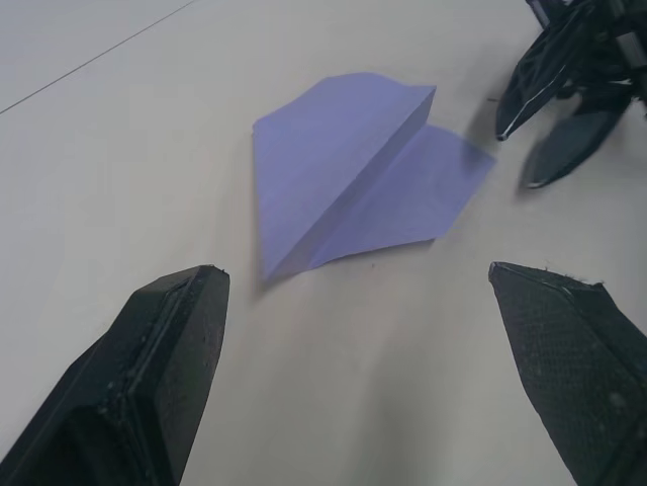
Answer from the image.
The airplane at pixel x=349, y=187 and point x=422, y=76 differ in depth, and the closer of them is the airplane at pixel x=349, y=187.
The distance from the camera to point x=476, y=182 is 20 centimeters.
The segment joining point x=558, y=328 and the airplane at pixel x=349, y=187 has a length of 13 centimeters.
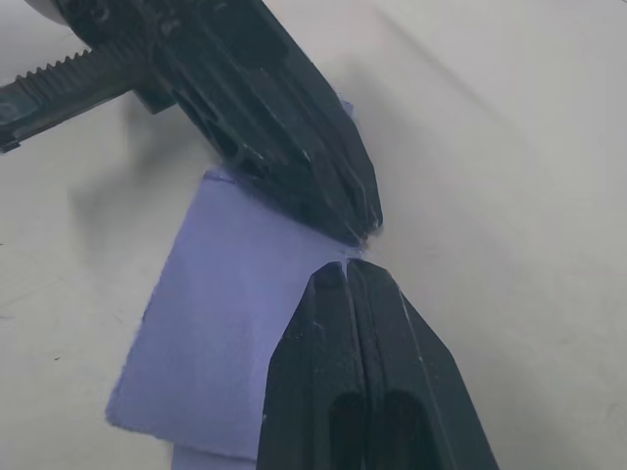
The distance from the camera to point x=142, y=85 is 11 centimeters.
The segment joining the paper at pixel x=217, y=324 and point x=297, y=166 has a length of 4 centimeters.
